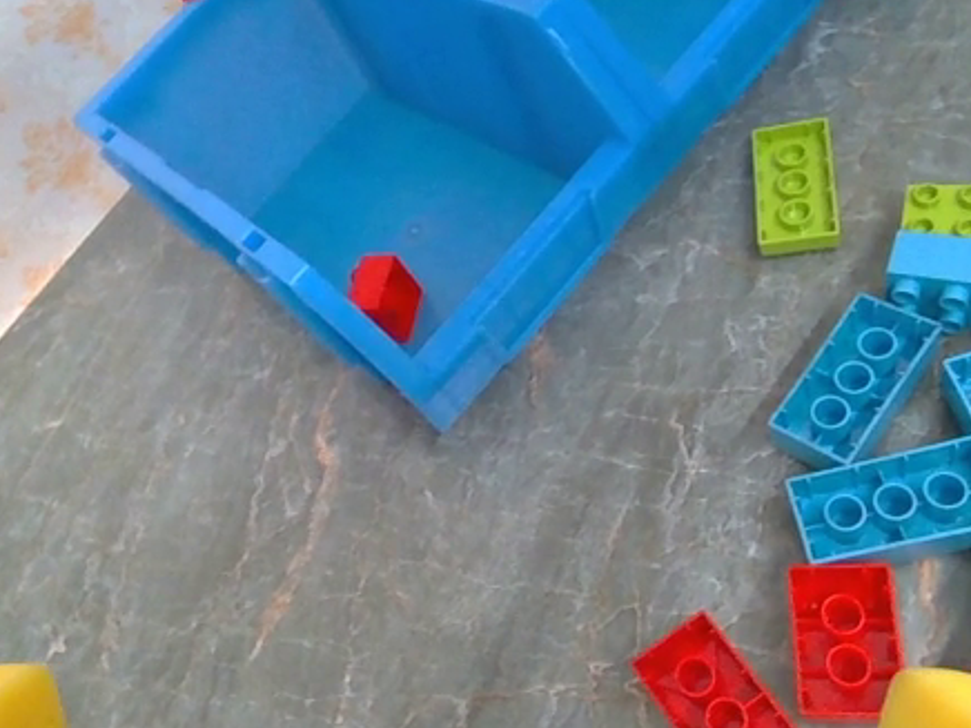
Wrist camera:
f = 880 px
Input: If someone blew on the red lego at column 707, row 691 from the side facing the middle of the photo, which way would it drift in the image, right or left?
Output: Right.
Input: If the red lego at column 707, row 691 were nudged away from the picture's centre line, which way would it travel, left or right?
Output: Right.
